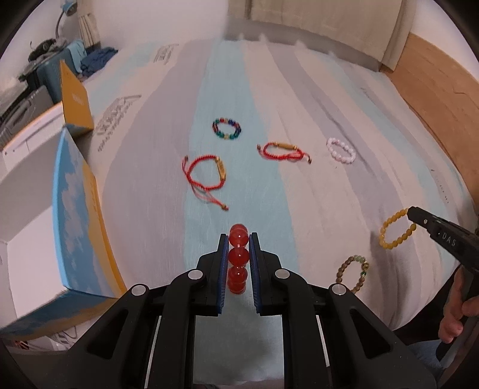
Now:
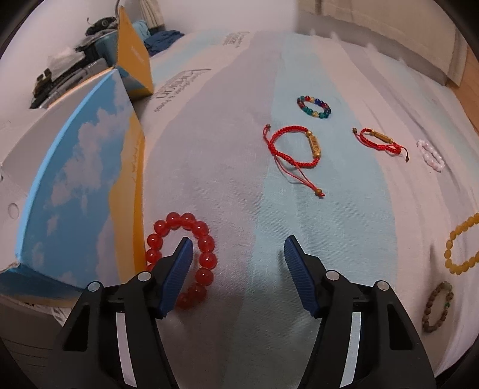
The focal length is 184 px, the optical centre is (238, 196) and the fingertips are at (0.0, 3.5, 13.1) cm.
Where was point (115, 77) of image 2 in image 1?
[66, 137]
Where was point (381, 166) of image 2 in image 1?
[281, 174]
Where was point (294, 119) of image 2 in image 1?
[207, 146]
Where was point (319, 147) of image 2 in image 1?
[225, 170]
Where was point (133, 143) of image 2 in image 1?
[89, 187]
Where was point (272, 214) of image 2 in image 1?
[193, 227]
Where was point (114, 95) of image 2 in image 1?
[70, 154]
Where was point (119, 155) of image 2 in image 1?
[85, 203]
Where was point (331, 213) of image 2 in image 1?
[235, 220]
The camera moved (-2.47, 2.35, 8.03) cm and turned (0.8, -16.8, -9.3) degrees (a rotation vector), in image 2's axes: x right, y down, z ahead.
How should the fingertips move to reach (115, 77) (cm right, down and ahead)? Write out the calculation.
Same point in image 1: (66, 137)
Lens distortion: too large to triangulate
Depth ≈ 14.0 cm
Right of the camera ≈ -14.0 cm
Down from the camera ≈ -13.5 cm
Offset = (right, down, depth) - fingertips = (-14.0, -13.5, 14.0) - (0.0, 3.5, 13.1) = (-14.0, -17.0, 0.9) cm
If I closed now, would that point be between the fingertips? no
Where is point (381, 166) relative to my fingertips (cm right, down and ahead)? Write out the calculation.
Same point in image 1: (281, 174)
Lens distortion: too large to triangulate
Depth ≈ 17.6 cm
Right of the camera ≈ 17.8 cm
Down from the camera ≈ -3.8 cm
Offset = (right, down, depth) - fingertips = (17.8, -3.8, 17.6) - (0.0, 3.5, 13.1) = (17.8, -7.3, 4.5) cm
If I closed now, would that point be between the fingertips? no
